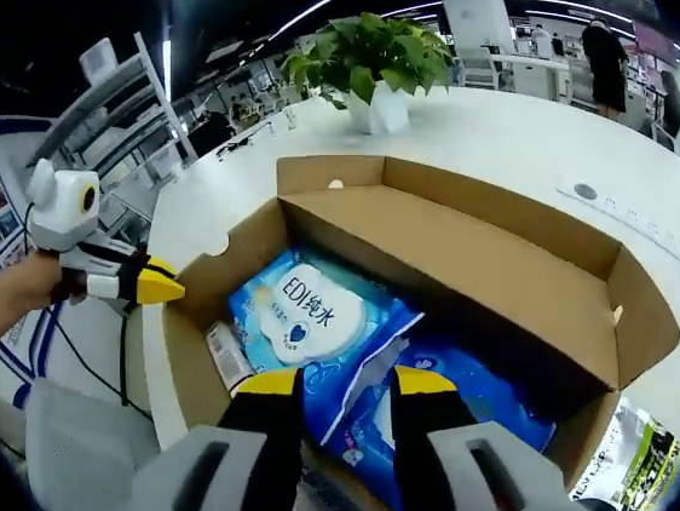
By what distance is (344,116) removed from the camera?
77.4 cm

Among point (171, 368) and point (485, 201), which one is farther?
point (485, 201)

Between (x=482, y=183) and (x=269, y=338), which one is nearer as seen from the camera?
(x=269, y=338)

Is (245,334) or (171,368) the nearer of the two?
(171,368)

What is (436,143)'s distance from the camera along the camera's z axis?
16.86 inches

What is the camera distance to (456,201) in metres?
0.25

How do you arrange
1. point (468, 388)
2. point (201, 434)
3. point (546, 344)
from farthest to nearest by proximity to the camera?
point (468, 388)
point (546, 344)
point (201, 434)

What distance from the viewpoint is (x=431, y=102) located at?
66.1cm

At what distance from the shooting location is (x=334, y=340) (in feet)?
0.52

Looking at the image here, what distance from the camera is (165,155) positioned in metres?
1.66

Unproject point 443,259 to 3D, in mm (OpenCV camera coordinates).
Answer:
(60, 2, 139)

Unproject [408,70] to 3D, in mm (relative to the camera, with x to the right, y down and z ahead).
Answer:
(133, -367, 395)

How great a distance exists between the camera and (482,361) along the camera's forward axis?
11.0cm

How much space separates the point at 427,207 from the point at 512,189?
0.482 feet

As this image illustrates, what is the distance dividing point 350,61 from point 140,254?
1.566 feet

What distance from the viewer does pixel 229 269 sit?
0.769 ft

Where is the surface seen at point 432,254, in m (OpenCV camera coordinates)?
(0.054, 0.000, 0.143)

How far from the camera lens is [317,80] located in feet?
1.48

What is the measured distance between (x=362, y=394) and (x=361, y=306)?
0.192 ft

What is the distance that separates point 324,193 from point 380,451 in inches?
9.18

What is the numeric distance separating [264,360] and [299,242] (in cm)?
12.1

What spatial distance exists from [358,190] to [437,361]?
208 mm

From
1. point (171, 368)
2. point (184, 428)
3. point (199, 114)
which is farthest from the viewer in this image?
point (199, 114)
